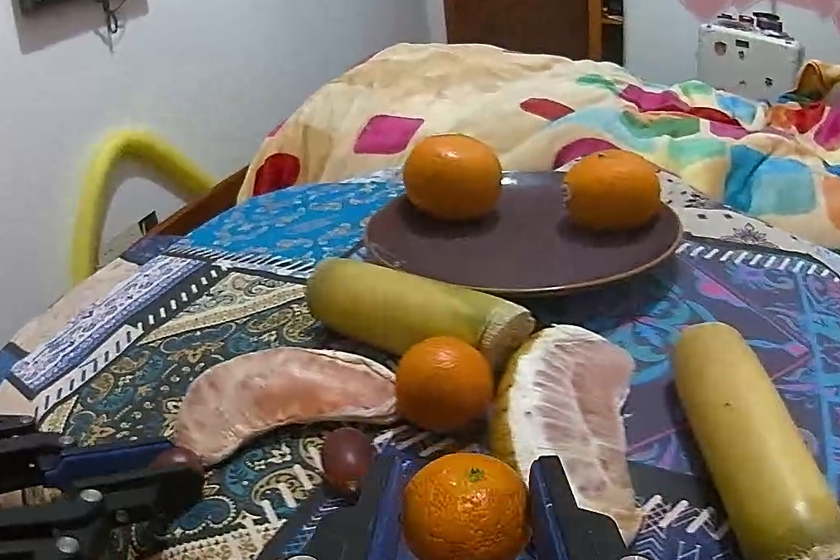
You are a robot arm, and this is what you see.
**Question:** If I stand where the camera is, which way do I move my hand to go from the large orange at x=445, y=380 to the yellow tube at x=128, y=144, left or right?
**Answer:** left

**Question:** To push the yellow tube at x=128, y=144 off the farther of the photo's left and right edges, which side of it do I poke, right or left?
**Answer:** left

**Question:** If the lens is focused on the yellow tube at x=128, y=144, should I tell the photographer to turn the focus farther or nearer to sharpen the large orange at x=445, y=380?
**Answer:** nearer

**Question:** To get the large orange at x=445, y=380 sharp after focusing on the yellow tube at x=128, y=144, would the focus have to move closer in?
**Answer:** yes

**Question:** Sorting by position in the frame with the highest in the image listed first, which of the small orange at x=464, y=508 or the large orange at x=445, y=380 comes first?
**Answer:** the large orange

